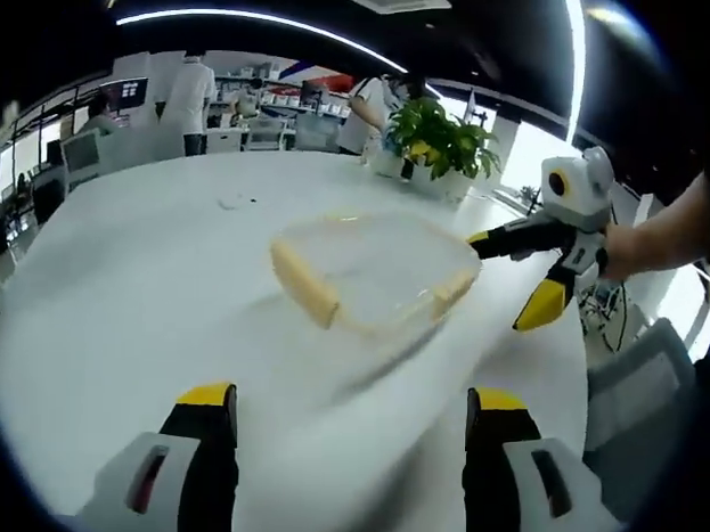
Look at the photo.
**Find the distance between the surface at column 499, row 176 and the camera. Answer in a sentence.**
Measured from the camera, the surface at column 499, row 176 is 4.160 m away.

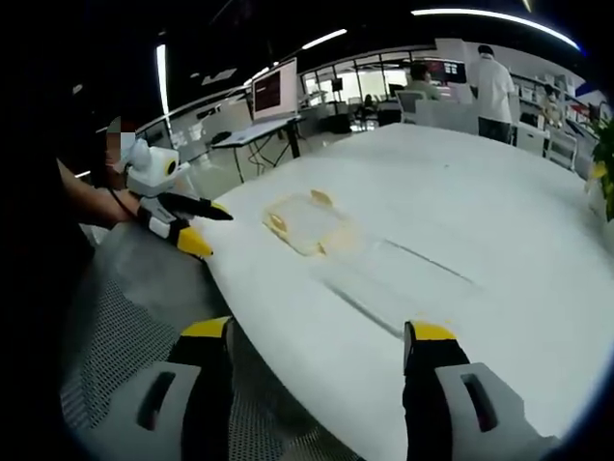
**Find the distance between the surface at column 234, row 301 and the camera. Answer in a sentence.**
Measured from the camera, the surface at column 234, row 301 is 0.258 m away.

